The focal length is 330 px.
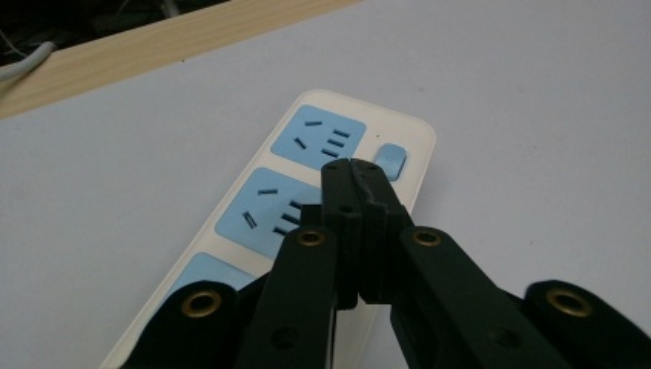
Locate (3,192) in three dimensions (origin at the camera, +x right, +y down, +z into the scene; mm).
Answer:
(-165, 4, 169)

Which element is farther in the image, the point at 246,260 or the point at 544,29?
the point at 544,29

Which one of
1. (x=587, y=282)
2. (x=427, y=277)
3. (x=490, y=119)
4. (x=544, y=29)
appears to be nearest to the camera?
(x=427, y=277)

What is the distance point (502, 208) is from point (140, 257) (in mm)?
172

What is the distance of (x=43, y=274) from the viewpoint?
0.145 metres

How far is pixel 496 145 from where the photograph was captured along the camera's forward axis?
18.5cm

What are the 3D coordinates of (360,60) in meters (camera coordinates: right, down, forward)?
(0.023, -0.085, 0.228)

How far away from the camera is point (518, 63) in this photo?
22.5 cm

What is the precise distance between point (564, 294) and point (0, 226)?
0.222 m

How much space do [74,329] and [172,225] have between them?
5.4 cm

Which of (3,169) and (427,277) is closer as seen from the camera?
(427,277)

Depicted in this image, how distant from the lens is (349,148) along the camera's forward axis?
146mm

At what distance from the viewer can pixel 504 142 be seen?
18.6cm

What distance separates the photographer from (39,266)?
0.147 m

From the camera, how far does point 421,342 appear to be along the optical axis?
68mm

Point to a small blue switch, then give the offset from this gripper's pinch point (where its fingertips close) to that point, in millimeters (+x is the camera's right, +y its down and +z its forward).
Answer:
(392, 160), offset (18, -18, 27)

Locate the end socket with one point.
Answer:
(320, 139)

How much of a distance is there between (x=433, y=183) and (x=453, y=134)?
38 millimetres

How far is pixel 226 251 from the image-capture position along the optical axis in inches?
4.71
